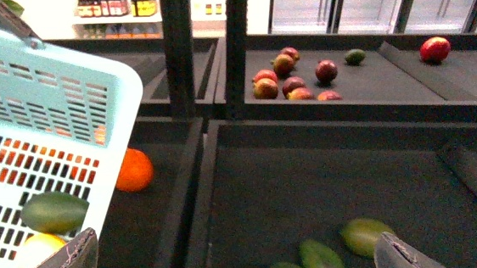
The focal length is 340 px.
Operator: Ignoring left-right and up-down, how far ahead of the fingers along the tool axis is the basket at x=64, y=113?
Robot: Roughly 358 mm
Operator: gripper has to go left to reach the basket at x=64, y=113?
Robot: Yes
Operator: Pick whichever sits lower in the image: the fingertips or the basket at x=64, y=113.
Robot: The fingertips
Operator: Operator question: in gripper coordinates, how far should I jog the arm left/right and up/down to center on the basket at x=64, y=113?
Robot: 206 mm left and 97 mm down
